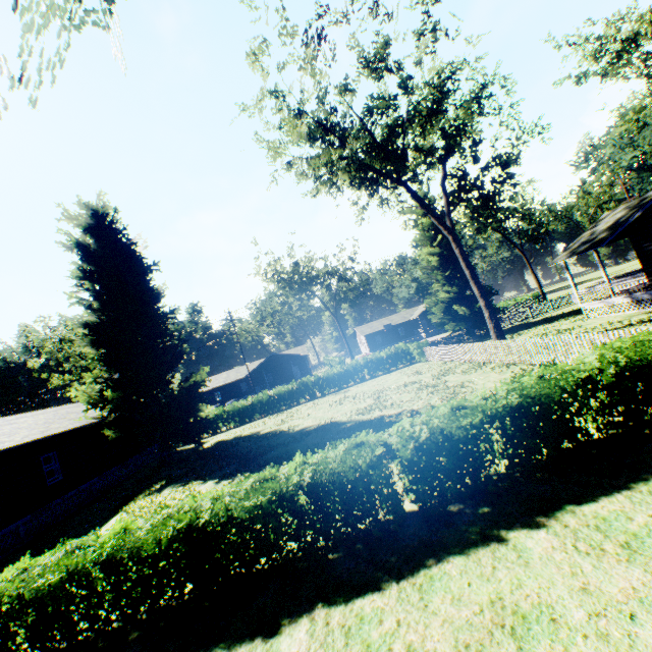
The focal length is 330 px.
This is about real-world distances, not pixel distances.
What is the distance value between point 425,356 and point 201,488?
21.2 metres

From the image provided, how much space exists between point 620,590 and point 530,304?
5562cm

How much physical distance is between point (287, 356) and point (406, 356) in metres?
28.5

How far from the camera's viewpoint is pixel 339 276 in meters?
52.5

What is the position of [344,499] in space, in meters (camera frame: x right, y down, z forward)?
(0.37, 3.37, 6.32)

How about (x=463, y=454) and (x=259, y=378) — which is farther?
(x=259, y=378)

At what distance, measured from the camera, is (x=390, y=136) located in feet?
55.6

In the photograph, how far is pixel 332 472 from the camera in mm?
6426

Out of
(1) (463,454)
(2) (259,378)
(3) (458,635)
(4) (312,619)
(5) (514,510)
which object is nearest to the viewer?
(3) (458,635)

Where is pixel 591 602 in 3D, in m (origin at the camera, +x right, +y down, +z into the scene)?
(3.16, 3.29, 3.88)

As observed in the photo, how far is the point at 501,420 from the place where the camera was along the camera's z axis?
660 centimetres

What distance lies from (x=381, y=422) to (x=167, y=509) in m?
9.73

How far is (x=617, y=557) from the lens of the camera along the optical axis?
4.33 m

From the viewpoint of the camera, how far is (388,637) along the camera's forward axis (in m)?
4.34

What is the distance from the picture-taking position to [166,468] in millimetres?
22000

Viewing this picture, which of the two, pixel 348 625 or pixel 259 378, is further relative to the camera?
pixel 259 378

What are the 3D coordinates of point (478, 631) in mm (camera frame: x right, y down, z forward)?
(1872, 3751, 4008)

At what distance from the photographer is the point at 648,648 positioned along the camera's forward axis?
10.7 ft

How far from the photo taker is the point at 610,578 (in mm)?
4090

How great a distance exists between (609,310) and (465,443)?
21.6m

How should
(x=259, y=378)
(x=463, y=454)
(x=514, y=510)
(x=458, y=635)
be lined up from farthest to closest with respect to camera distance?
(x=259, y=378), (x=463, y=454), (x=514, y=510), (x=458, y=635)

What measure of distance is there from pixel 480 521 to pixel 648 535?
2296mm

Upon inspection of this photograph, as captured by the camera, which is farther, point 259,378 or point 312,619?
point 259,378
